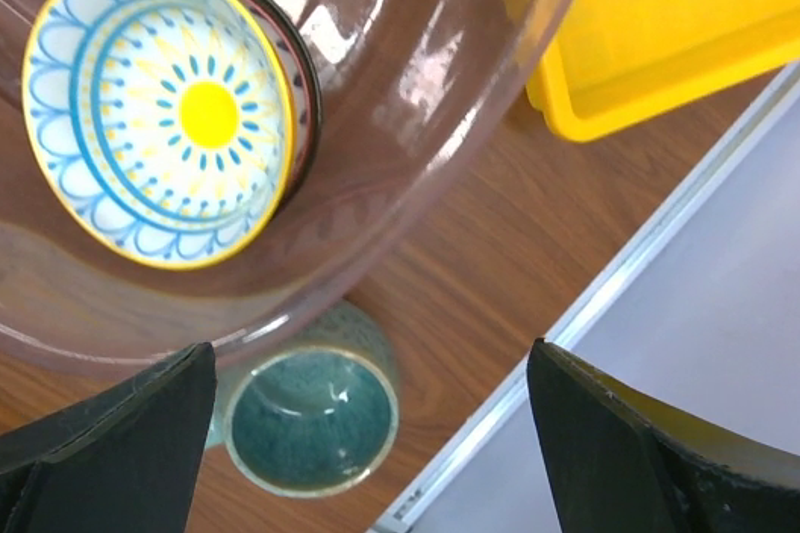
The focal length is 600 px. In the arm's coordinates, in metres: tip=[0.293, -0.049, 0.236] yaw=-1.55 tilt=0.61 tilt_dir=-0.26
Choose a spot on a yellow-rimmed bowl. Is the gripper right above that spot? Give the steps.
Yellow-rimmed bowl: at (159, 114)
Going straight down, the gripper lands at: (337, 281)
Error right in the picture: about -0.071 m
Error up in the picture: about 0.055 m
Picture right, in the arm's axes = (cos(yaw), sin(yaw)) = (cos(-1.55), sin(-1.55)) = (0.021, -1.000)
Picture up, in the arm's axes = (-sin(yaw), cos(yaw)) = (1.000, 0.021)
Move = error right * picture right + error up * picture up = -0.071 * (0.021, -1.000) + 0.055 * (1.000, 0.021) = (0.054, 0.072) m
Goal = tip + move = (0.293, -0.049) + (0.054, 0.072) = (0.347, 0.023) m
Distance to move = sqrt(0.054^2 + 0.072^2) = 0.090 m
Lined up (within 0.02 m)? 0.090 >= 0.02, so no
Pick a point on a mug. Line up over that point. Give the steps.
Mug: at (305, 420)
Going straight down, the gripper lands at: (337, 281)
Error right in the picture: about -0.004 m
Error up in the picture: about -0.138 m
Picture right, in the arm's axes = (cos(yaw), sin(yaw)) = (cos(-1.55), sin(-1.55)) = (0.021, -1.000)
Picture up, in the arm's axes = (-sin(yaw), cos(yaw)) = (1.000, 0.021)
Move = error right * picture right + error up * picture up = -0.004 * (0.021, -1.000) + (-0.138) * (1.000, 0.021) = (-0.138, 0.001) m
Goal = tip + move = (0.293, -0.049) + (-0.138, 0.001) = (0.155, -0.048) m
Distance to move = sqrt((-0.138)^2 + 0.001^2) = 0.138 m
Already lined up (within 0.02 m)? 0.138 >= 0.02, so no
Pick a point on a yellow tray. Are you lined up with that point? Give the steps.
Yellow tray: at (694, 0)
Going straight down, the gripper lands at: (337, 281)
Error right in the picture: about 0.241 m
Error up in the picture: about 0.122 m
Picture right, in the arm's axes = (cos(yaw), sin(yaw)) = (cos(-1.55), sin(-1.55)) = (0.021, -1.000)
Picture up, in the arm's axes = (-sin(yaw), cos(yaw)) = (1.000, 0.021)
Move = error right * picture right + error up * picture up = 0.241 * (0.021, -1.000) + 0.122 * (1.000, 0.021) = (0.127, -0.238) m
Goal = tip + move = (0.293, -0.049) + (0.127, -0.238) = (0.420, -0.287) m
Distance to move = sqrt(0.127^2 + (-0.238)^2) = 0.270 m
Lined up (within 0.02 m)? 0.270 >= 0.02, so no
